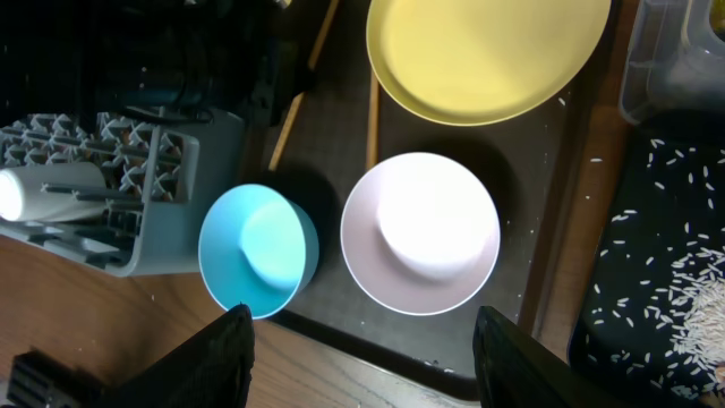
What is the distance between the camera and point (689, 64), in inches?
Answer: Roughly 8 in.
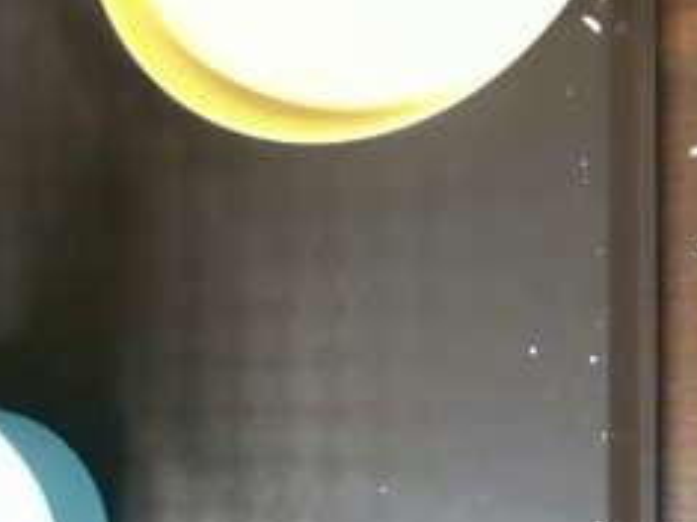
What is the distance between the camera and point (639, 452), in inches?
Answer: Roughly 11 in.
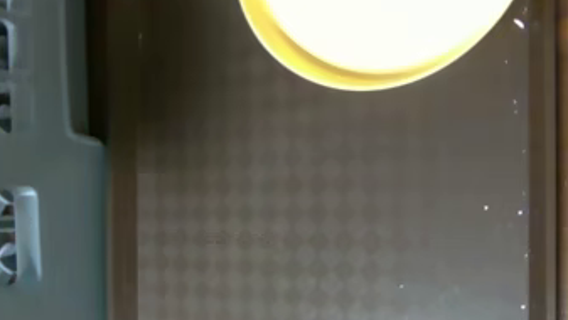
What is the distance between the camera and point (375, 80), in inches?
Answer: Roughly 12 in.
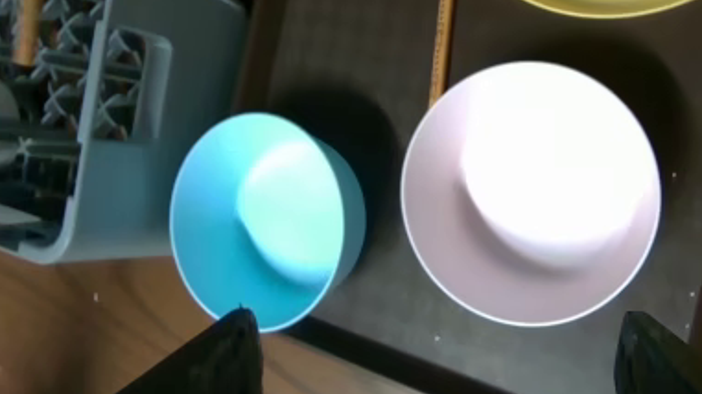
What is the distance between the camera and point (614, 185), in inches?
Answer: Roughly 11 in.
